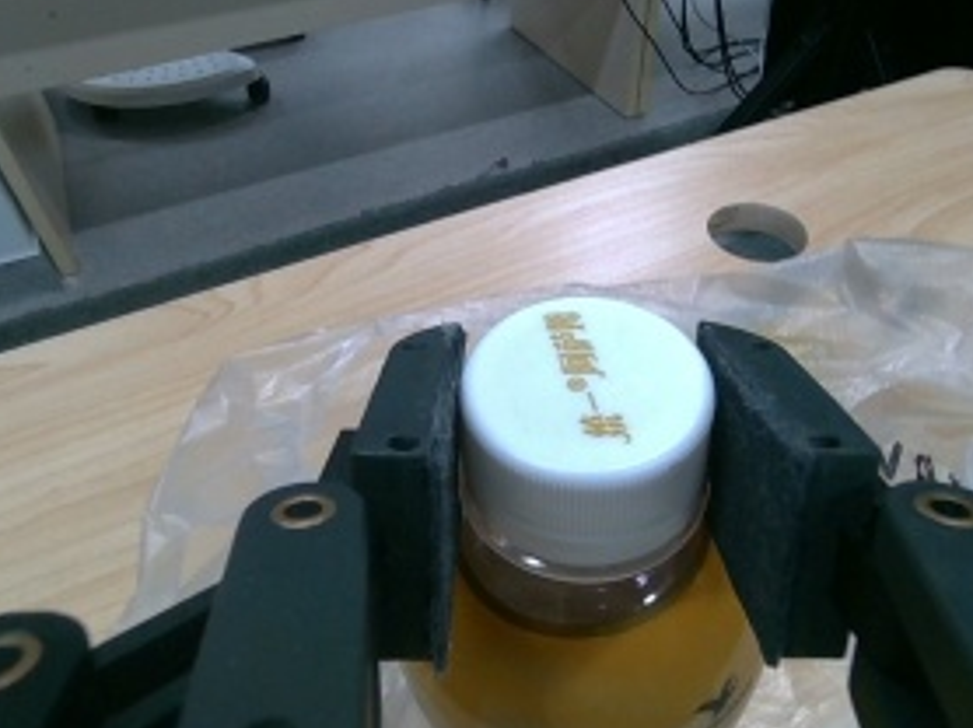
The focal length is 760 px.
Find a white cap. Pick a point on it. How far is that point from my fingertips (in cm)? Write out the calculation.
Where the fingertips would meet: pixel (566, 393), depth ≈ 11.4 cm
White cap: pixel (586, 386), depth ≈ 8.4 cm
Ahead = object depth − fingertip depth = 8.4 − 11.4 = -3.0 cm
Right of the fingertips ≈ 0.0 cm
Down from the fingertips ≈ -0.3 cm
Total distance = √(ahead² + right² + down²) = √((-3.0)² + 0.0² + (-0.3)²) = 3.0 cm
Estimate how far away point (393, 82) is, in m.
1.802
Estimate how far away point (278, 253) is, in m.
1.348
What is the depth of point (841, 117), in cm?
46.7
